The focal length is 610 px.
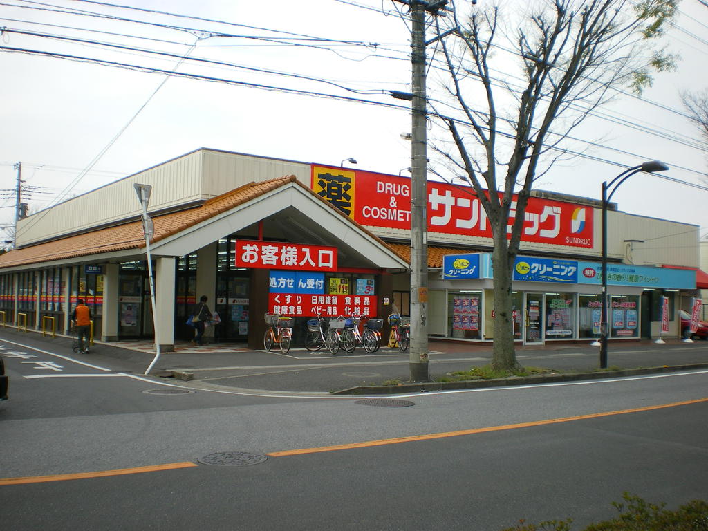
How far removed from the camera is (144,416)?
880 centimetres

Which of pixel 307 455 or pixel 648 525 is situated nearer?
pixel 648 525

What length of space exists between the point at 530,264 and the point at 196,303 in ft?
45.4

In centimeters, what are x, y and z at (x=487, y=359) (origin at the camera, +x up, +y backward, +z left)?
(-301, -1936, -427)

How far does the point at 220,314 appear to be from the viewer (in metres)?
22.9

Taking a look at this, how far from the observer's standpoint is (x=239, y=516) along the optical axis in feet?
15.8

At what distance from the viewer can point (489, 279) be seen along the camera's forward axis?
24.6m

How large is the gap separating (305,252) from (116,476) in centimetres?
1538

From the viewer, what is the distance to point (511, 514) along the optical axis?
509 centimetres

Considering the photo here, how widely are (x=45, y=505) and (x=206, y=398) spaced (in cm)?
590

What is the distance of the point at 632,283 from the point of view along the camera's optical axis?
30.6 metres

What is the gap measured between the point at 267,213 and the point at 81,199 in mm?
17110

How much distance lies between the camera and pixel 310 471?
614 cm

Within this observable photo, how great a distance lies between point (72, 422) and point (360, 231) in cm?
1435

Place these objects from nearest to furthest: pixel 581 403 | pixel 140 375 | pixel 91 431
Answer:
pixel 91 431
pixel 581 403
pixel 140 375

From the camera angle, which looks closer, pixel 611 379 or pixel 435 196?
pixel 611 379

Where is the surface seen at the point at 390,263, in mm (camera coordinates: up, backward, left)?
(89, -22375, -1339)

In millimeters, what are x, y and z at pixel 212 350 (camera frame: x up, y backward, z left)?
(-2711, -19422, 4526)

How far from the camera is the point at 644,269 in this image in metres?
31.2

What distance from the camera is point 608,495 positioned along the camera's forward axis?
18.7 ft

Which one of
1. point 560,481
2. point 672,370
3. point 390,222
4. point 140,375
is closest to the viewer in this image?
point 560,481

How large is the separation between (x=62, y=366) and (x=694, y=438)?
44.9 feet

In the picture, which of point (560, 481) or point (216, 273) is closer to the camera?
point (560, 481)
